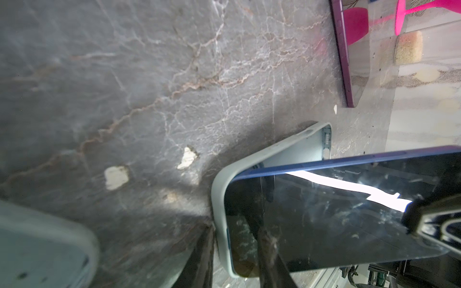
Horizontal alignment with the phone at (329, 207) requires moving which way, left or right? Right.
